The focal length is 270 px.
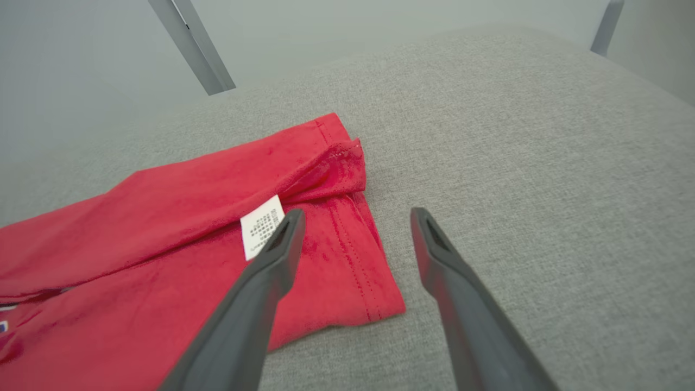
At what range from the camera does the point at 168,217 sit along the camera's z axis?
0.176m

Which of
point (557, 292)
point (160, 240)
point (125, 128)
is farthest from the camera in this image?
point (125, 128)

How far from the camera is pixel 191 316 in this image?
0.461 feet

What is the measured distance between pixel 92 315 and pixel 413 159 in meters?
0.218

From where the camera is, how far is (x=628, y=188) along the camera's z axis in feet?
0.489

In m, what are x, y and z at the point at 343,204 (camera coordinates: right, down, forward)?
(-0.003, 0.006, 0.163)

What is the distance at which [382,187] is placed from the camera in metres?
0.178

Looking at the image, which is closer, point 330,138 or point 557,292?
point 557,292

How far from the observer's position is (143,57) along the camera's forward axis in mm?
571

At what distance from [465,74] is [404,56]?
0.083 meters

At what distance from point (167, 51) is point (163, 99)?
0.123m

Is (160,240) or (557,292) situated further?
(160,240)

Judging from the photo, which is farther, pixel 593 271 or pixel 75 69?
pixel 75 69

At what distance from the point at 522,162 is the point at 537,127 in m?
0.040

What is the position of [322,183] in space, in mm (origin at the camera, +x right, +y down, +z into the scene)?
(-16, -7, 166)

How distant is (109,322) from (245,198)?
0.326 ft

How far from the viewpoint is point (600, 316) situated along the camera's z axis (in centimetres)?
11.4

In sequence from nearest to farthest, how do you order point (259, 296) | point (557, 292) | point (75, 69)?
point (259, 296), point (557, 292), point (75, 69)

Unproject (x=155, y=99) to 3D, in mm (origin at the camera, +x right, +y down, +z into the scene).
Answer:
(-469, -231, 642)

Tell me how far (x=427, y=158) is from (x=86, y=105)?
83.8 centimetres

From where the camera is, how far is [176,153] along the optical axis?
25.3cm

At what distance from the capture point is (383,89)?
260 mm

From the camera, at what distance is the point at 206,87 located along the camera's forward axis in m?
0.640
